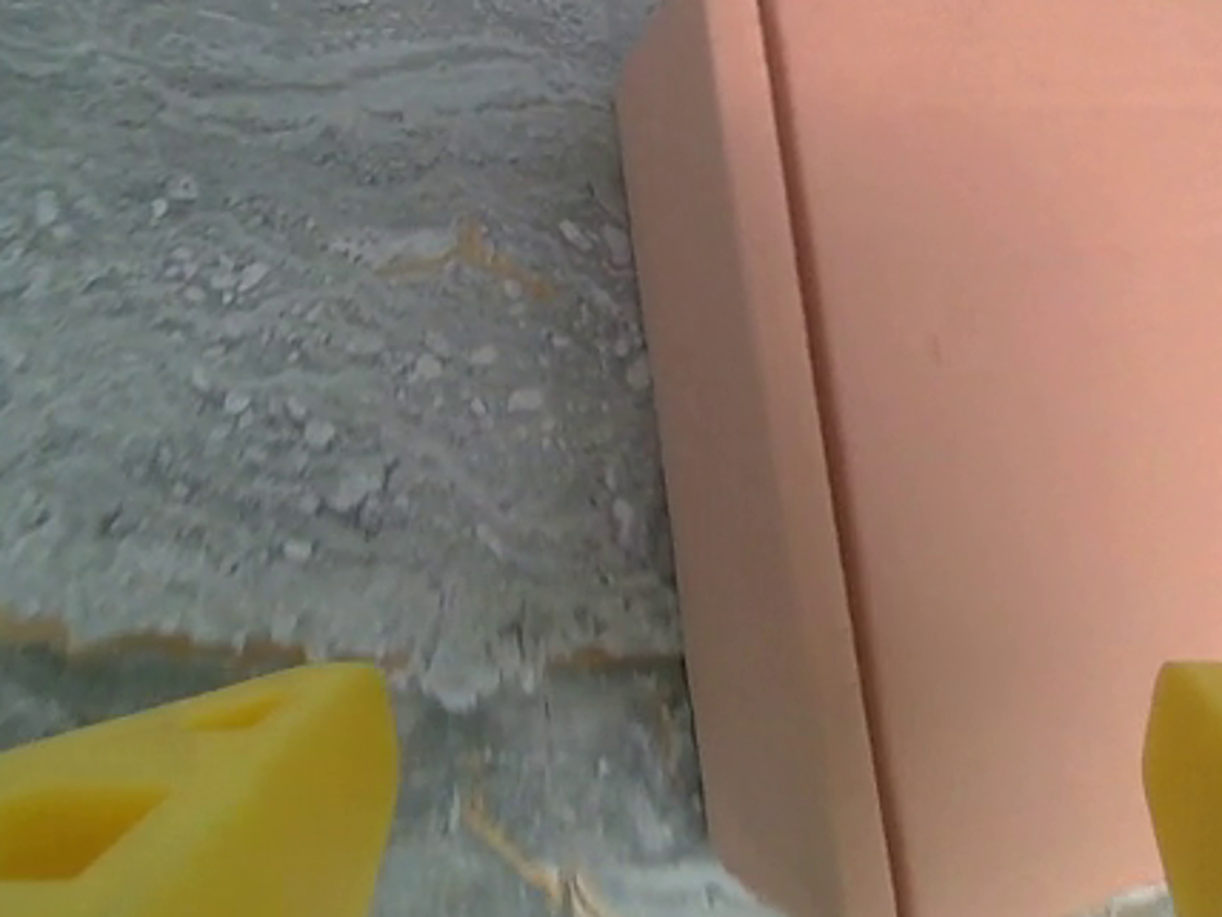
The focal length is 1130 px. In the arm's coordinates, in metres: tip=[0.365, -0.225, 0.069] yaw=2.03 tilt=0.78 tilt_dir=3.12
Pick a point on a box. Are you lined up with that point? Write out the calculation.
Box: at (1112, 329)
Spot straight below the gripper: (596, 671)
Gap right in the picture ≈ 0.046 m
Gap up in the picture ≈ 0.039 m
Picture right, in the arm's axes = (cos(yaw), sin(yaw)) = (cos(2.03), sin(2.03)) = (-0.443, 0.896)
Picture up, in the arm's axes = (-sin(yaw), cos(yaw)) = (-0.896, -0.443)
Move = gap right * picture right + gap up * picture up = 0.046 * (-0.443, 0.896) + 0.039 * (-0.896, -0.443) = (-0.055, 0.024) m
New position = tip + move = (0.365, -0.225) + (-0.055, 0.024) = (0.310, -0.201) m
Length of the move = sqrt((-0.055)^2 + 0.024^2) = 0.060 m
Lined up (within 0.02 m)? 0.060 >= 0.02, so no
